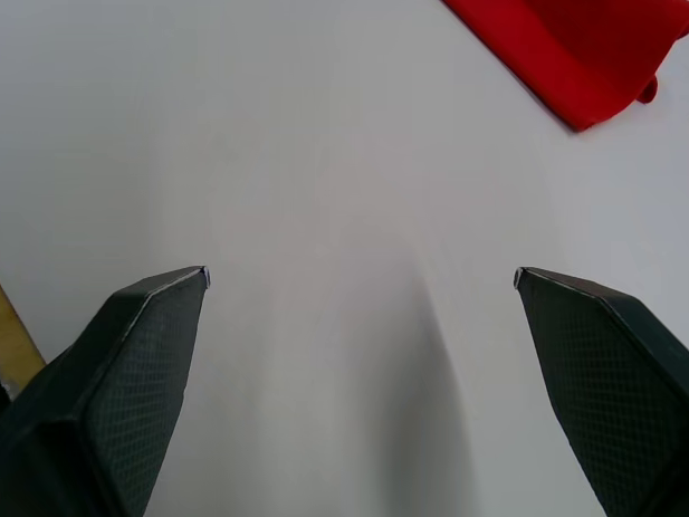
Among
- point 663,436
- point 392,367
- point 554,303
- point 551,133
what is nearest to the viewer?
point 663,436

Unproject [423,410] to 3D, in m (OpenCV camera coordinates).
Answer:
(0.020, 0.039, 0.112)

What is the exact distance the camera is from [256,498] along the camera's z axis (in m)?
0.094

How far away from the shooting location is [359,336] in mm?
118

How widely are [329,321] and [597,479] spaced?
0.068 m

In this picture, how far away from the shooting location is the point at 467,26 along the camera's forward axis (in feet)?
0.684

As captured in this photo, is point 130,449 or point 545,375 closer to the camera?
point 130,449

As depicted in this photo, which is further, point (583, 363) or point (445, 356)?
point (445, 356)

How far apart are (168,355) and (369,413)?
0.179 ft

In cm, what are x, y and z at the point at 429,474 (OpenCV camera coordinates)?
(2.1, 5.2, 10.6)

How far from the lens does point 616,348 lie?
0.065m

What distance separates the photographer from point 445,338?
0.401 ft

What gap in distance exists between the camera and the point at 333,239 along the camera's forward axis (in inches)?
5.08

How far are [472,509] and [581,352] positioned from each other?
0.054 meters

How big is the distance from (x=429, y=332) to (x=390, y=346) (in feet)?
0.041

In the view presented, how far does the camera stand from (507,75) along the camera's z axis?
20.3 centimetres

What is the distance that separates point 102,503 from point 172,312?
32mm

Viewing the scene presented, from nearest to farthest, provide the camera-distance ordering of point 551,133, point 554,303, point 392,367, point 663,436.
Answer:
point 663,436 → point 554,303 → point 392,367 → point 551,133

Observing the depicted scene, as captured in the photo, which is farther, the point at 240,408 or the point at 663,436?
the point at 240,408

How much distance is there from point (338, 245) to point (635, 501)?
8.9 cm

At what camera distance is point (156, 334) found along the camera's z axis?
7.1cm

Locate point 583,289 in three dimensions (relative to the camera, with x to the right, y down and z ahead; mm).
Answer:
(41, 5, 75)

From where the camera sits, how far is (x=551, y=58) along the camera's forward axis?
0.208 m
